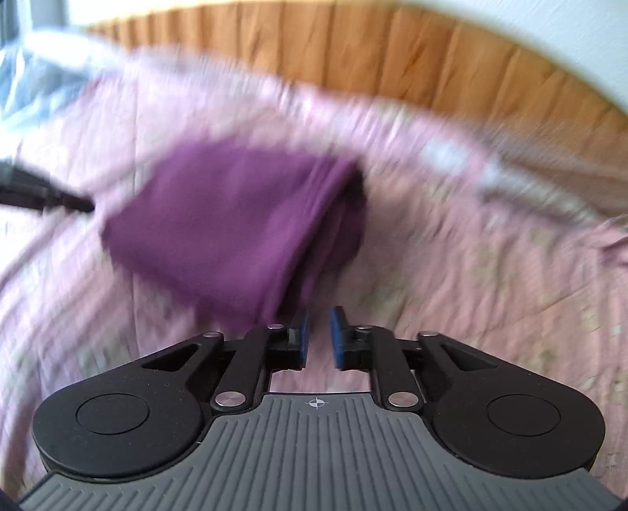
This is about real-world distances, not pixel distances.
distance the point at (207, 60) to the point at (139, 67):
135 millimeters
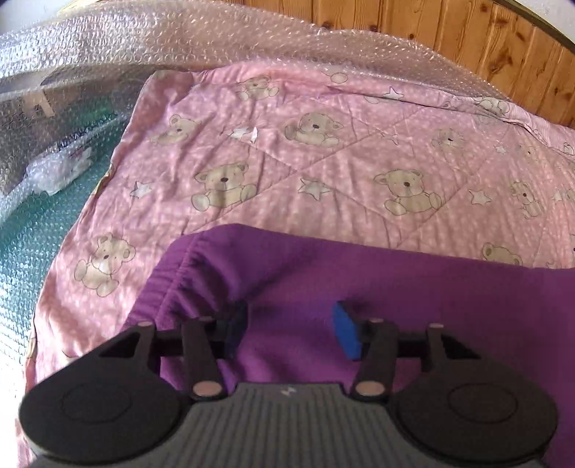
distance the point at (78, 193) to the point at (205, 22):
245 millimeters
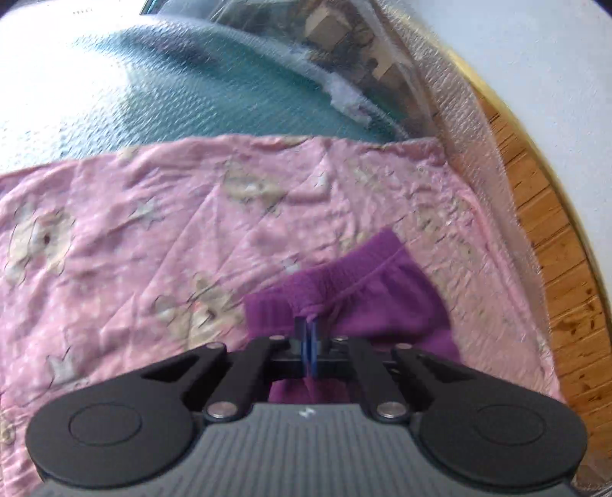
distance the point at (312, 111) to the point at (152, 136):
259 millimeters
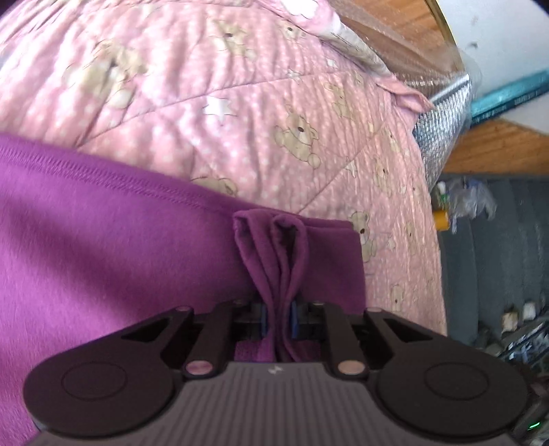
distance the point at (104, 221) to the point at (230, 69):
157 millimeters
